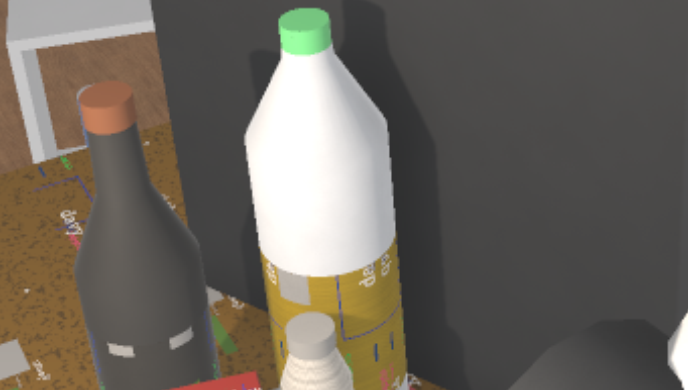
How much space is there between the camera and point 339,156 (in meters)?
0.868

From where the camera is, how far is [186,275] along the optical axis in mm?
872

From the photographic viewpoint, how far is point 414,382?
3.461ft

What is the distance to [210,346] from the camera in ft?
3.010

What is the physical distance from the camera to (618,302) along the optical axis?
899 mm

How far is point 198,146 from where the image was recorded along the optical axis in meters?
1.081

